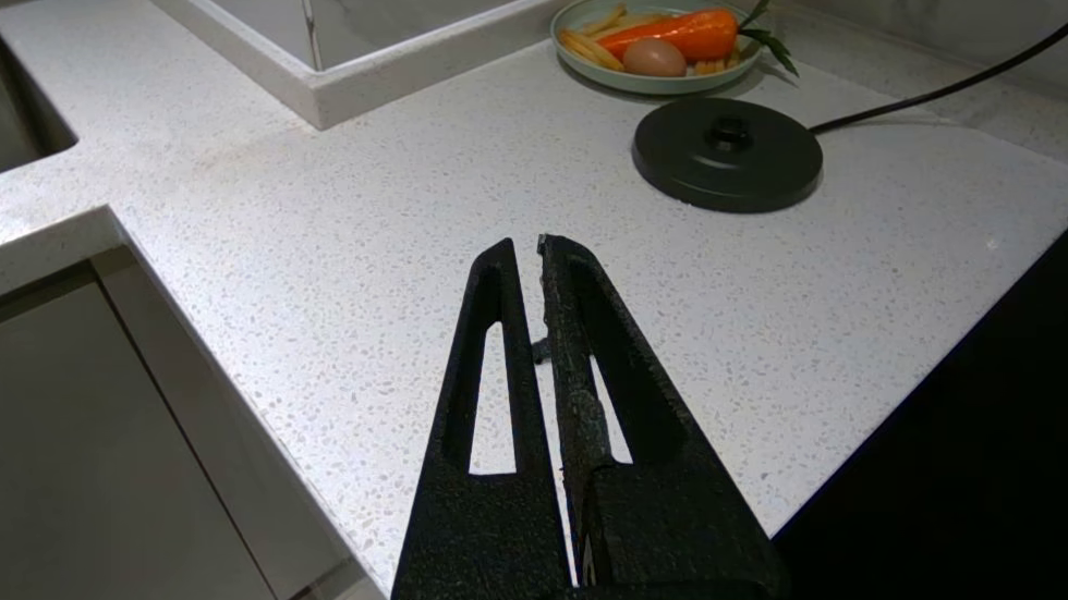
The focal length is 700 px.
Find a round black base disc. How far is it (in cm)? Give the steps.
Pixel: (727, 155)
Edges: (634, 141), (819, 169)
Size in the image = sqrt((819 - 634)**2 + (169 - 141)**2) = 187 px
Actual size ~ 13.7 cm
Depth = focal length * actual size / size in the image = 700 * 13.7 / 187 = 51.3 cm
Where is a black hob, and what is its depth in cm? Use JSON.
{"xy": [988, 523], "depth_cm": 32.6}
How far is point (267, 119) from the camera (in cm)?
62.0
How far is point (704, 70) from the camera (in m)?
0.638
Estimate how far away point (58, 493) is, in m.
0.667
